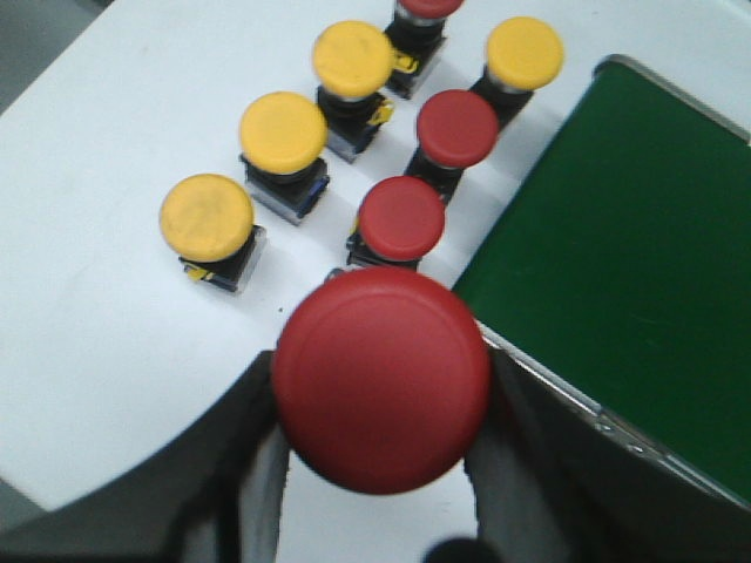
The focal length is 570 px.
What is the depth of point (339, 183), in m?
0.331
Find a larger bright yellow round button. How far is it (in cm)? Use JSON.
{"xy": [207, 210], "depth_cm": 24.1}
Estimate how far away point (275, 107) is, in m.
0.256
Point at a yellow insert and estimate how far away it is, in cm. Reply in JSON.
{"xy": [283, 126], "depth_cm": 25.4}
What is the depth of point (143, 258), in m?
0.309
